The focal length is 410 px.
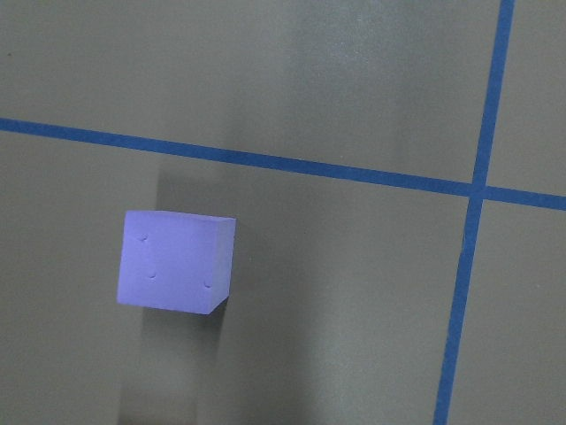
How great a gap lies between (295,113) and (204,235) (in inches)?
4.77

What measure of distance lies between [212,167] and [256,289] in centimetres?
10.2

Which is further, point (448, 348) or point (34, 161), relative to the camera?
point (34, 161)

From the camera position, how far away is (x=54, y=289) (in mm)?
331

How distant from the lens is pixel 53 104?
0.33 metres

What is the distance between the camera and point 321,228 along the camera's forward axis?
314 millimetres

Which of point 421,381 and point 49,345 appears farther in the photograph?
point 49,345

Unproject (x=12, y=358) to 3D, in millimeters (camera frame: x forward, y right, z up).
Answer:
(334, -223, -121)

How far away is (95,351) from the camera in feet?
1.08

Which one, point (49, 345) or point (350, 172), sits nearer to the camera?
point (350, 172)

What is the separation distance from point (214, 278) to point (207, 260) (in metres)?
0.01

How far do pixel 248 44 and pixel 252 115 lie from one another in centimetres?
5.5

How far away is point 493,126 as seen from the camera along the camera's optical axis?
0.30 meters

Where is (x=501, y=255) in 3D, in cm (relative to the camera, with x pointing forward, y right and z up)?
(30.3, 16.3, -3.3)

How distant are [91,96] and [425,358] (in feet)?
1.09

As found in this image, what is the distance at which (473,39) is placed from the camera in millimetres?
303

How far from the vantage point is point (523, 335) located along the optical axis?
30.3 centimetres

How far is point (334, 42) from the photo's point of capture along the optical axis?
31.2 cm

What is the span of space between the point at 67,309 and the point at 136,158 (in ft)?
0.44

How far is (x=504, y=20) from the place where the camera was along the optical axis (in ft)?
0.99

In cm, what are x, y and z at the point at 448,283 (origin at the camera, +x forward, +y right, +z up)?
(30.7, 12.4, -5.5)
